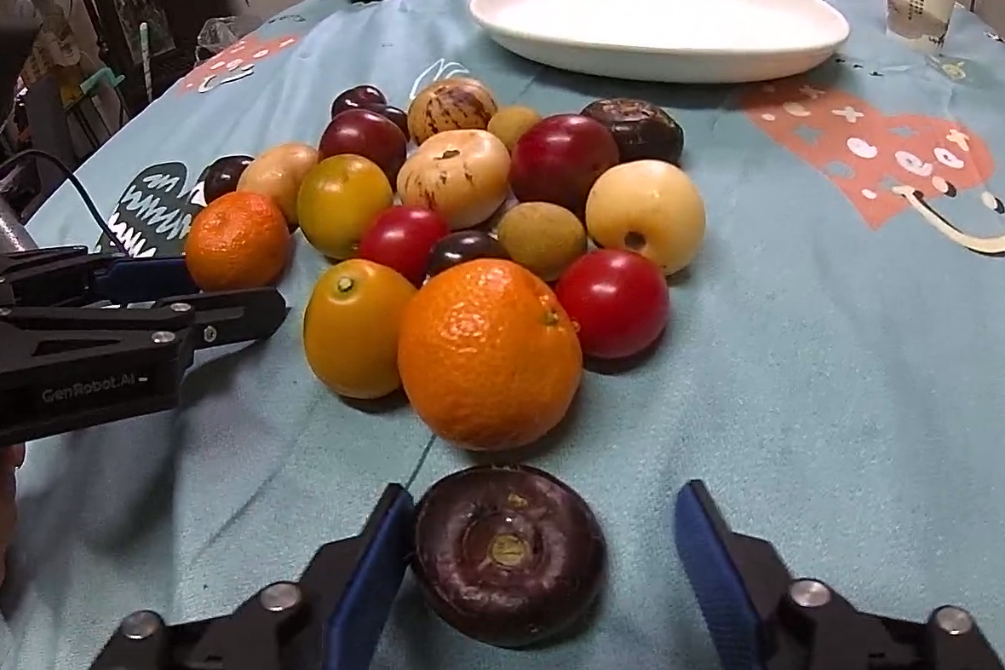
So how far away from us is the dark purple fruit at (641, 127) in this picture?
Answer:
Roughly 7.5 inches
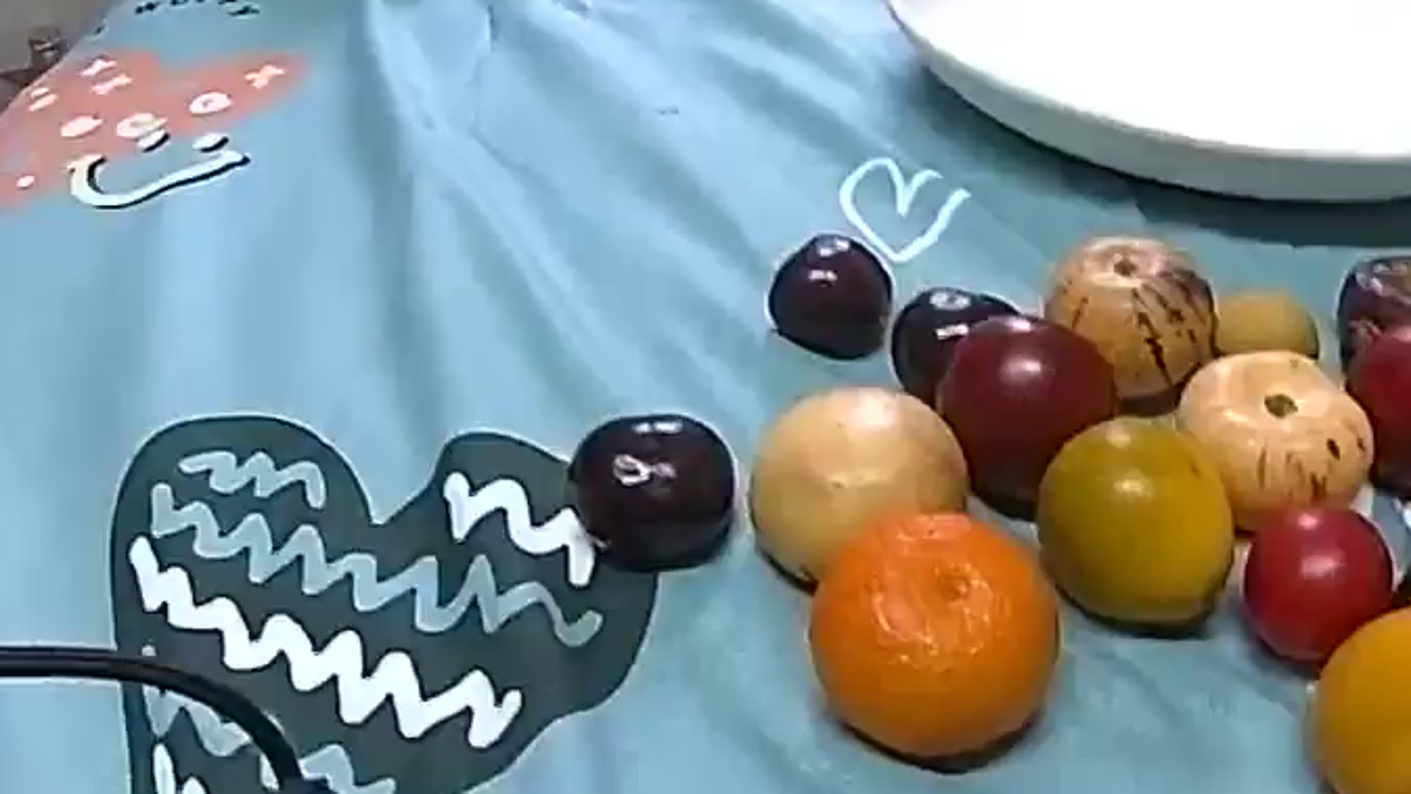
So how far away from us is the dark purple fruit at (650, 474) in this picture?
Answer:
Roughly 10.5 inches
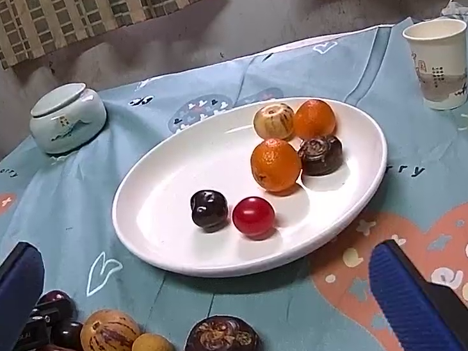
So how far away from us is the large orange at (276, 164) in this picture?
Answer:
Roughly 12.9 inches
